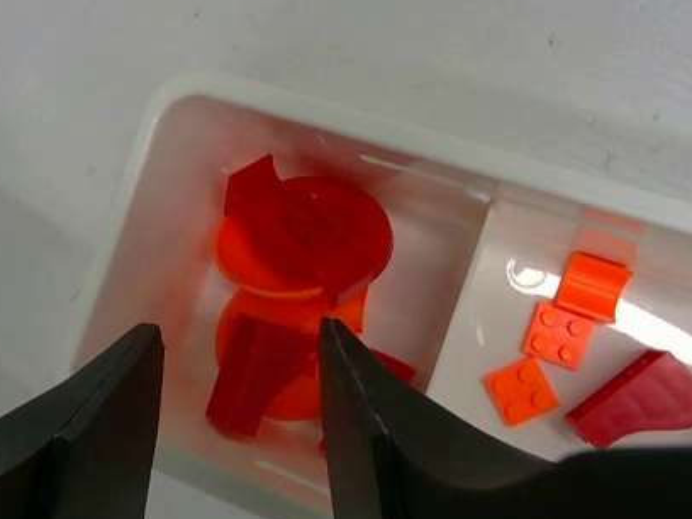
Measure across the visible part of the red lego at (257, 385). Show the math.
True size ≈ 3.2 cm
Endpoints: (242, 436), (277, 324)
Size in pixels = √((277 − 242)² + (436 − 324)²) = 117 px
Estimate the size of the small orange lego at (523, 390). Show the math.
True size ≈ 1.7 cm
Endpoints: (495, 404), (547, 379)
Size in pixels = √((547 − 495)² + (404 − 379)²) = 58 px
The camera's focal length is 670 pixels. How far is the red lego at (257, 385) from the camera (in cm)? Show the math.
Depth = focal length × true size / size in pixels = 670 × 3.2 / 117 = 18.3 cm
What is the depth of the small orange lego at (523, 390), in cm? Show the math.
Depth = focal length × true size / size in pixels = 670 × 1.7 / 58 = 19.6 cm
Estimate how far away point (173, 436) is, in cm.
16.8
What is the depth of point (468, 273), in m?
0.19
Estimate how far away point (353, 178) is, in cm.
19.9
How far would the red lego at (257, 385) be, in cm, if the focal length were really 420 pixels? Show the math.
Depth = focal length × true size / size in pixels = 420 × 3.2 / 117 = 11.5 cm
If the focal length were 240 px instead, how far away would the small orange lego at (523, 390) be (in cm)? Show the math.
Depth = focal length × true size / size in pixels = 240 × 1.7 / 58 = 7.0 cm
